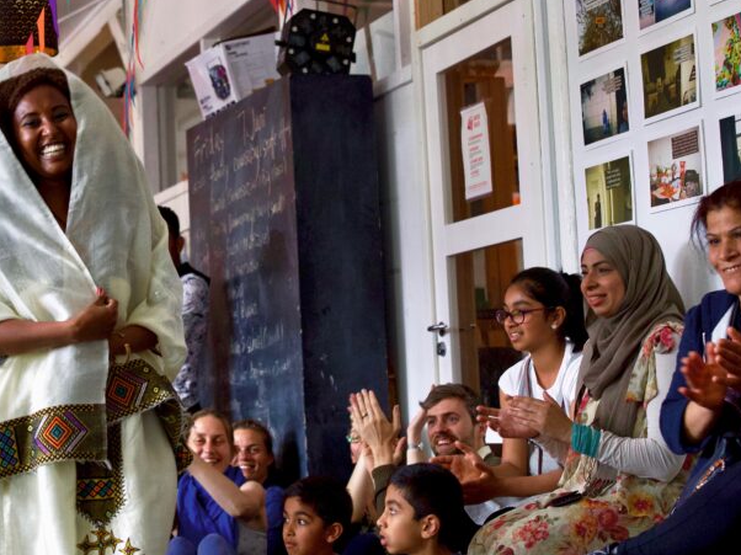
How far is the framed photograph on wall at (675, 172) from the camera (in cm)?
359.8
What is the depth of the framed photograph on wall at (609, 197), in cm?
387.9
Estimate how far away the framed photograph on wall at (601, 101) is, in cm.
390.8
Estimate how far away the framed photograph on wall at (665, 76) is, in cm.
362.3
